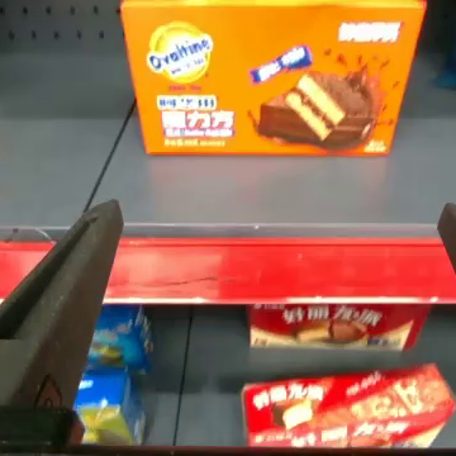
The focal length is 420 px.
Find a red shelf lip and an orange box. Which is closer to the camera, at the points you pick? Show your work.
Red shelf lip: pixel (203, 270), depth: about 24.8 cm
Orange box: pixel (271, 76), depth: about 27.3 cm
Compare the depths: 24.8 < 27.3
Answer: red shelf lip
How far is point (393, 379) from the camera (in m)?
0.506
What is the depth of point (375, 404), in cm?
48.3
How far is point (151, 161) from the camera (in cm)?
30.2
